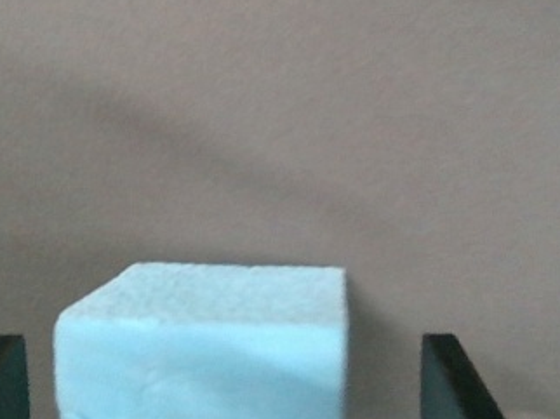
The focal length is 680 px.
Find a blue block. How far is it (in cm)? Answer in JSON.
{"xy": [202, 374], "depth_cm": 13.1}
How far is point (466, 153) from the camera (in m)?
0.176
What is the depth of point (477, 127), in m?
0.176
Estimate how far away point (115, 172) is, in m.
0.183
